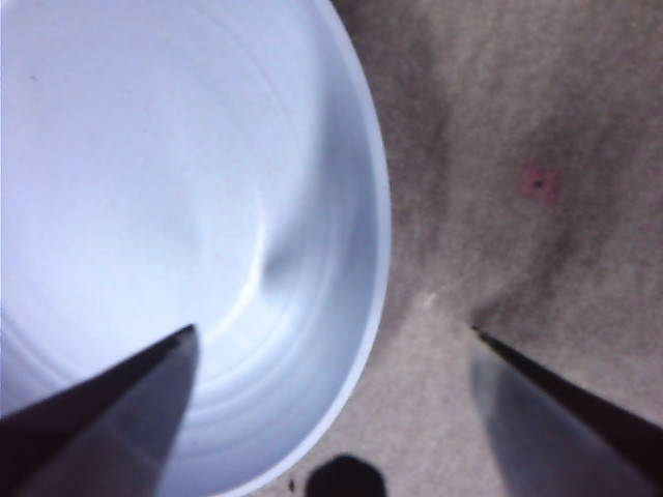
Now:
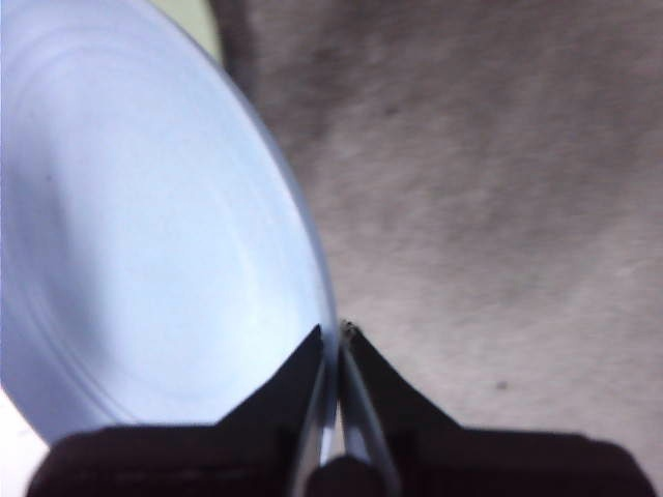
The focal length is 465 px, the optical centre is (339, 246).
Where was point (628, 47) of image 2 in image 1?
out of view
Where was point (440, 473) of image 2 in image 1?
on the gripper
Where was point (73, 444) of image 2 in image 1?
on the gripper
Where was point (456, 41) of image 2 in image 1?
out of view
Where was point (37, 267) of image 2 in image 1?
out of view
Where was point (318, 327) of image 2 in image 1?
on the gripper
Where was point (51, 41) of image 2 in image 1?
out of view
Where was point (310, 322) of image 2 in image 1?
moved
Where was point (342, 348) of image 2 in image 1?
on the gripper
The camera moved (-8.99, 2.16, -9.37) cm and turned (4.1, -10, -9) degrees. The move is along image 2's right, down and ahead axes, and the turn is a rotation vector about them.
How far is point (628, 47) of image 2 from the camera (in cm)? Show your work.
Same point in image 1: out of view, so can't triangulate
Estimated depth ≈ 22.0 cm
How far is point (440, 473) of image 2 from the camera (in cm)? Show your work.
Same point in image 1: it moves with the camera, so can't triangulate
Estimated depth ≈ 5.4 cm
